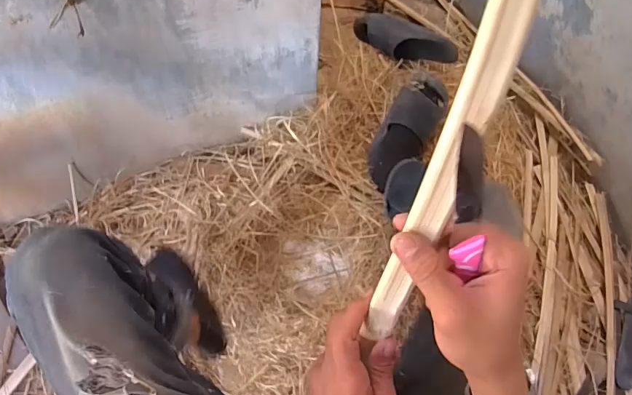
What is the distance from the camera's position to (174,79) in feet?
2.764

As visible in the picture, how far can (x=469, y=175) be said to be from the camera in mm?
241

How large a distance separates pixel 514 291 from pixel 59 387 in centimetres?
38.1

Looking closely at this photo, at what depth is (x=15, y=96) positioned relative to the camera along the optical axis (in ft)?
2.304

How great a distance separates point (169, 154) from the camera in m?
1.015

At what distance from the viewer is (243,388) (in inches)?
32.08

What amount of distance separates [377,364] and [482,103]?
0.232m

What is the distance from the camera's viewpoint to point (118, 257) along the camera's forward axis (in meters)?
0.390

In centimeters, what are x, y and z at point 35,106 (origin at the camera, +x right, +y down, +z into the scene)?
(-54.5, -18.7, 74.7)

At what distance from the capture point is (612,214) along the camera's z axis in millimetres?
982

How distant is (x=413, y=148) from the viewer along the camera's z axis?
1065 millimetres

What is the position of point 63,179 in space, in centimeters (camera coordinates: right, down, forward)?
(-59.1, -4.8, 94.1)

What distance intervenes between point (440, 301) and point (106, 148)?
2.873 ft

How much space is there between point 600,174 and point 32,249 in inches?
46.54

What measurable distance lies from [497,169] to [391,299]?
77.2 cm

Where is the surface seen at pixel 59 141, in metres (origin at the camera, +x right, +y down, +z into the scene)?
(-0.550, -0.128, 0.853)

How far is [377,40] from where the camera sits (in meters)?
1.101
